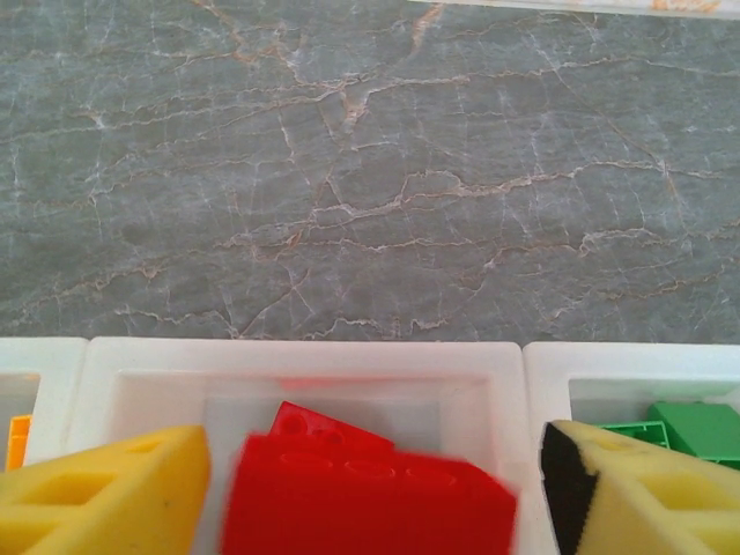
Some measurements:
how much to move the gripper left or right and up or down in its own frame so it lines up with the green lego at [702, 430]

4.9 inches right; 2.1 inches down.

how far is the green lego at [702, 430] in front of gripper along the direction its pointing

Roughly 2.4 inches.

